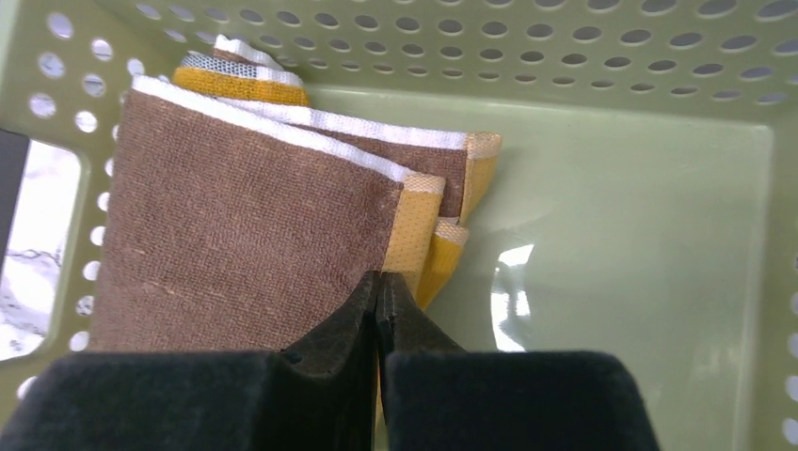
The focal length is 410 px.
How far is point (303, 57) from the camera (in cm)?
17.0
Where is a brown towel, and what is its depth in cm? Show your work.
Pixel: (259, 210)
Opposite edges: (108, 211), (425, 257)
Apparent span = sqrt((425 - 108)^2 + (257 - 211)^2) = 320 px
Physical span: about 12.4 cm
Distance from the camera = focal length * physical span / apparent span = 410 * 12.4 / 320 = 15.9 cm
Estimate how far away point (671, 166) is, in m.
0.171
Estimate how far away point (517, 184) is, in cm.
18.0
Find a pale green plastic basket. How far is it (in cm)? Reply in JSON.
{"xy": [630, 260], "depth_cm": 17.1}
